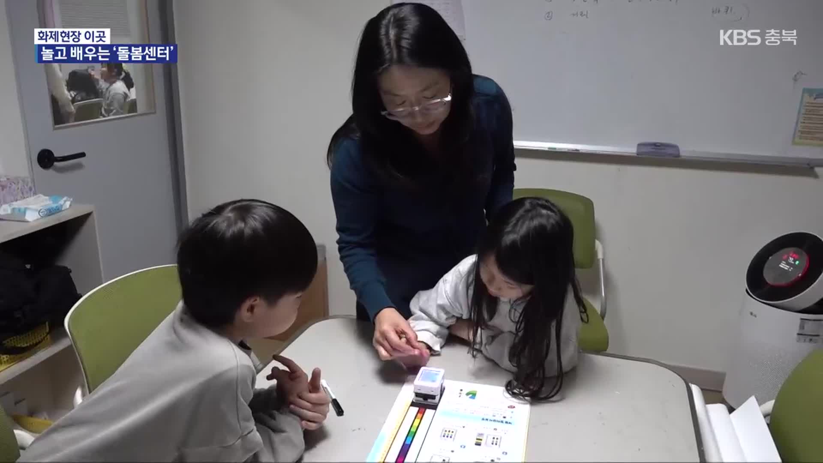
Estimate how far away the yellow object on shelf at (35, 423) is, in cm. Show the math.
Opposite edges: (12, 416), (52, 424)
Actual size across the line of sight ≈ 13.2 cm
Size in pixels = √((52 - 12)² + (424 - 416)²) = 41 px
Focal length ≈ 610 px
Depth = focal length · actual size / size in pixels = 610 · 13.2 / 41 = 196.4 cm
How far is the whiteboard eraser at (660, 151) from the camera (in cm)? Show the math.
Opposite edges: (636, 148), (680, 150)
Actual size across the line of sight ≈ 16.6 cm
Size in pixels = √((680 - 636)² + (150 - 148)²) = 44 px
Depth = focal length · actual size / size in pixels = 610 · 16.6 / 44 = 230.1 cm
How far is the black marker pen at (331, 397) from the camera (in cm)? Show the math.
Opposite edges: (322, 379), (341, 416)
Actual size across the line of sight ≈ 7.2 cm
Size in pixels = √((341 - 322)² + (416 - 379)²) = 42 px
Depth = focal length · actual size / size in pixels = 610 · 7.2 / 42 = 104.6 cm
